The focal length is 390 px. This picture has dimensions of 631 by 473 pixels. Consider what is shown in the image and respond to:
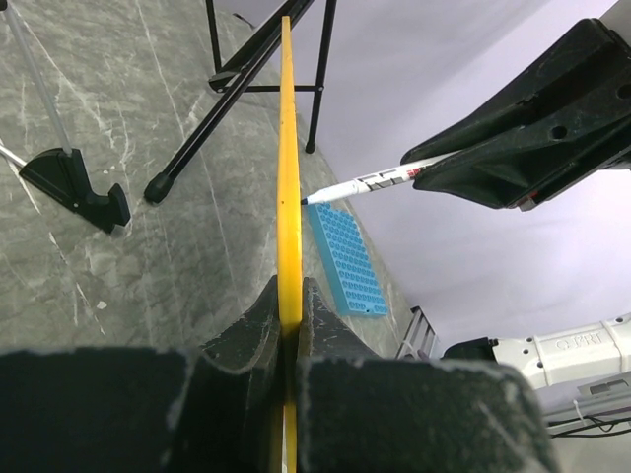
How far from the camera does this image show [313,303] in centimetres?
11.2

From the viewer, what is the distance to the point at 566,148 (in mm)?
219

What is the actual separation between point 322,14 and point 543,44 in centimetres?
41.9

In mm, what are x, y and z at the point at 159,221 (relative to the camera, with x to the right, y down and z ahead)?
(-141, -16, 350)

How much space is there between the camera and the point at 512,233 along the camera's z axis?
2.399 feet

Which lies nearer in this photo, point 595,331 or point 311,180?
point 595,331

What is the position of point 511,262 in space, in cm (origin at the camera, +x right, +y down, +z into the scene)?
(38.1, 4.6, 74.2)

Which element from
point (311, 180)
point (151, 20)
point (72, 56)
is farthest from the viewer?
point (311, 180)

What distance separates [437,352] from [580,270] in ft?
1.012

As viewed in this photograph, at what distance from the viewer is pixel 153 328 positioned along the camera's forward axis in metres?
0.294

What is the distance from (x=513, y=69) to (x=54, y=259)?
0.747 m

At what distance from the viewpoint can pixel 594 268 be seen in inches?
27.32

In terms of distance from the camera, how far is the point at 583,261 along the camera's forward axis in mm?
698

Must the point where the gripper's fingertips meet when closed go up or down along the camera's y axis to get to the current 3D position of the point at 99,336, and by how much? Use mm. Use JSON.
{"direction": "down", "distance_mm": 48}

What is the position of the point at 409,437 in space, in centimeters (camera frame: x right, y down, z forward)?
(0.7, 1.6, 3.0)

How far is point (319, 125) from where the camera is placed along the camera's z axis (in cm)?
82.6

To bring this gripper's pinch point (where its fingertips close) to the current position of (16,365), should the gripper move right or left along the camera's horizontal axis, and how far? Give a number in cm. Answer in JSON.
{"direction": "left", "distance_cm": 2.0}

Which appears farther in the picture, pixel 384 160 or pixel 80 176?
pixel 384 160

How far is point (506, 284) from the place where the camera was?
754 mm

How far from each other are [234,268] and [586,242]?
643 millimetres

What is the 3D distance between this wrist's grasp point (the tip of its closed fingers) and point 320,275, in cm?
40.2

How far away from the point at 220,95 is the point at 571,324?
2.448 ft

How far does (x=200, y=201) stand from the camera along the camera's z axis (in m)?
0.410

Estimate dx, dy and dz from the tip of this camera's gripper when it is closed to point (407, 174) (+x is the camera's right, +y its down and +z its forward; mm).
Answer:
(60, -55, 72)

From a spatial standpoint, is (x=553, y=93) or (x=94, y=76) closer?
(x=553, y=93)

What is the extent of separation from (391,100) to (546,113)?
1.882 ft

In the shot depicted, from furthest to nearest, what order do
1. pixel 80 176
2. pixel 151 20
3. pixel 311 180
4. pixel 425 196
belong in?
1. pixel 425 196
2. pixel 311 180
3. pixel 151 20
4. pixel 80 176
